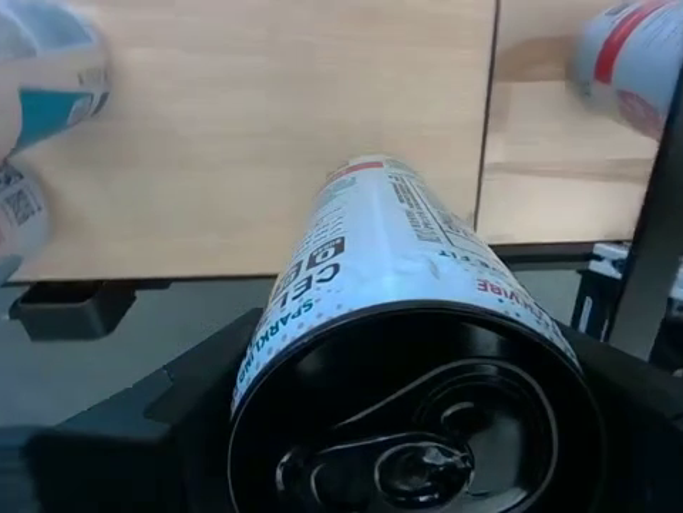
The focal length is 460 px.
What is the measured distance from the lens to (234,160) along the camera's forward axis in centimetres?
22.3

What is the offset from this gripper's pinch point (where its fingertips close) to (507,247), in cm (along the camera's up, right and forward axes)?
(2.5, 9.4, 18.6)

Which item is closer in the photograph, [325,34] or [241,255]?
[325,34]

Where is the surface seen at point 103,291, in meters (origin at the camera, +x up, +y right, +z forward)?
(-0.020, -0.135, 0.263)

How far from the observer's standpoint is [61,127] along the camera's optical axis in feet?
0.58

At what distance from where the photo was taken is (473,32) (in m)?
0.20

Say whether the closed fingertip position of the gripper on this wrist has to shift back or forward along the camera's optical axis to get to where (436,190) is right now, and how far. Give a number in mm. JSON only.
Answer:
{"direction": "forward", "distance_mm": 122}

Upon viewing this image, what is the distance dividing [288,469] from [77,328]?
0.24 metres

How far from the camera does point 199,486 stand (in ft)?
0.22

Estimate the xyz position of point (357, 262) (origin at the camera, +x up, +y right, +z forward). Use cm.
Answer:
(-0.1, 0.3, 8.1)

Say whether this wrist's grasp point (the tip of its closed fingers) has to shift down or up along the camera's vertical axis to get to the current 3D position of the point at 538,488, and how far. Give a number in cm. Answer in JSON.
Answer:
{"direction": "down", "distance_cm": 1.8}

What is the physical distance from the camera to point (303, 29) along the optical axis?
0.20 metres

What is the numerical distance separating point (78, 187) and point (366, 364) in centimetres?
21.5

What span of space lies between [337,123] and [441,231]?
0.13 metres

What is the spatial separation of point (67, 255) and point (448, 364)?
244 millimetres

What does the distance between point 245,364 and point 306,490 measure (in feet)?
0.07

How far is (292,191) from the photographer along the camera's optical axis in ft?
0.76

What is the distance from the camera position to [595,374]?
0.07 metres

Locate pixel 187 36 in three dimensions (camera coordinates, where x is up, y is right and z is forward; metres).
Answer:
(0.093, -0.065, 0.196)

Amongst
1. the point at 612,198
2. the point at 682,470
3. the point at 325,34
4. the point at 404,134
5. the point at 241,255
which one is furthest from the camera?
the point at 612,198

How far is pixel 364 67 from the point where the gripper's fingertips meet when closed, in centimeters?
13.8

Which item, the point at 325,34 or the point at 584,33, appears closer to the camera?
the point at 325,34

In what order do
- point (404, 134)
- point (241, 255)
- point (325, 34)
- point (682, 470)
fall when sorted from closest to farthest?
1. point (682, 470)
2. point (325, 34)
3. point (404, 134)
4. point (241, 255)

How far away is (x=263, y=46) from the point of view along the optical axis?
0.650 ft

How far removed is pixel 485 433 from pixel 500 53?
224 millimetres

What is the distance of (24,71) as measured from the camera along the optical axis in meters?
0.15

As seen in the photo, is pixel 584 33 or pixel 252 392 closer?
pixel 252 392
